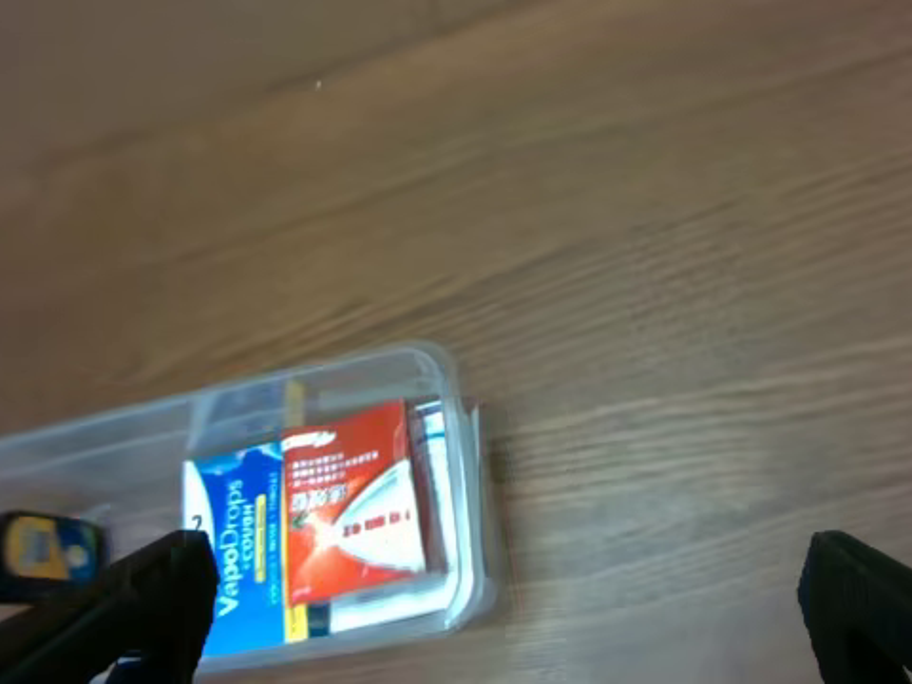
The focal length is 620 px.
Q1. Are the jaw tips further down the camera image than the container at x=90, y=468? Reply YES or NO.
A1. YES

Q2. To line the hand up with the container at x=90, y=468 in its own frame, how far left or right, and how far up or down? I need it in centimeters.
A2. left by 25.8cm, then down by 16.1cm

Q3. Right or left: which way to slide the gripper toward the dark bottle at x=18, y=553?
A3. left

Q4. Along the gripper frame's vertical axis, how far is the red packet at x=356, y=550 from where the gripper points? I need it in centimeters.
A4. down by 14.1cm

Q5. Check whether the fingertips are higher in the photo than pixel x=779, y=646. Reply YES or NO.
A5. YES

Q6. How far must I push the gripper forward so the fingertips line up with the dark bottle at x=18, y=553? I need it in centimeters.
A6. about 19.9cm

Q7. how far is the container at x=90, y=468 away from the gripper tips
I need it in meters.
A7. about 0.388m

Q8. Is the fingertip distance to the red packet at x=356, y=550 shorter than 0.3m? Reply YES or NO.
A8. YES

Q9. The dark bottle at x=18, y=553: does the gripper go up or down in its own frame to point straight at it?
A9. down

